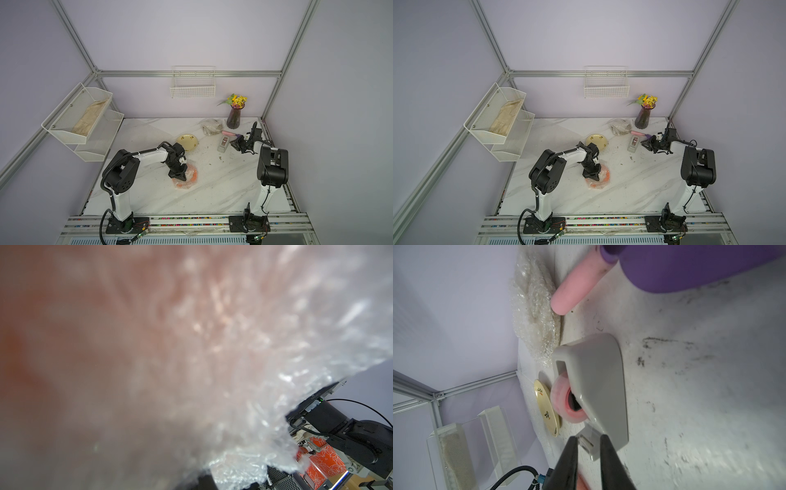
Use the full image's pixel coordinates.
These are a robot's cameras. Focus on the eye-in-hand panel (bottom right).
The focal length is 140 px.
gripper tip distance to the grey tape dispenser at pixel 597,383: 46 millimeters.
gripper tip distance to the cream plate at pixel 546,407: 364 millimeters.
